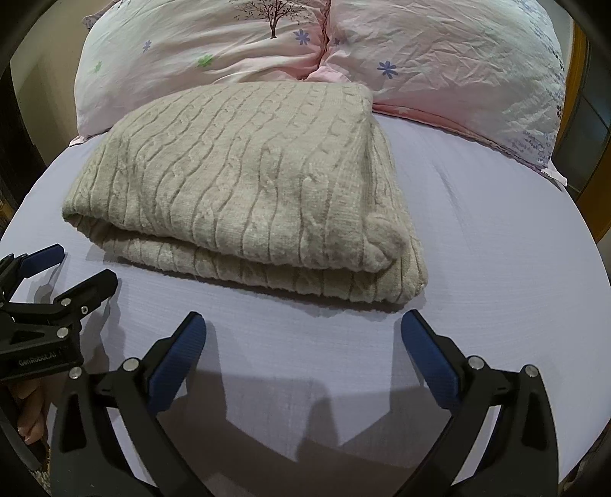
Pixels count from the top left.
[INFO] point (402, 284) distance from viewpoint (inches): 4
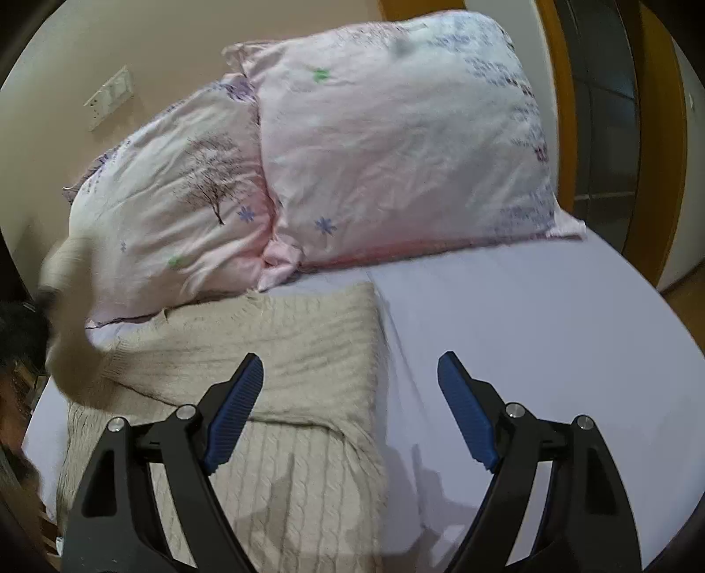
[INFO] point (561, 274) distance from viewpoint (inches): 11
